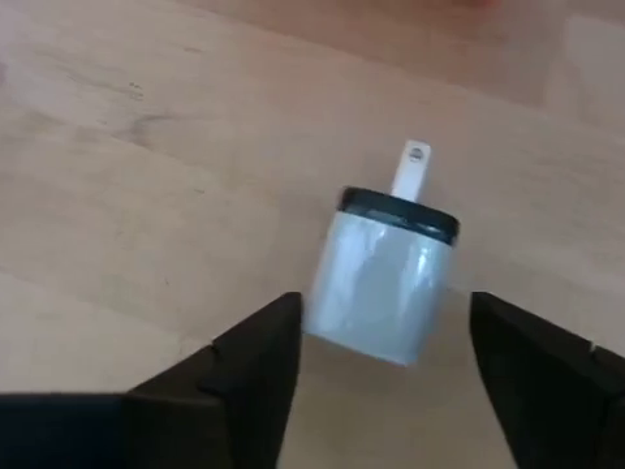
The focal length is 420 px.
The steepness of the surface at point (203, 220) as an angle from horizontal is 0 deg.
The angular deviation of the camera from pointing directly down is 10 deg.
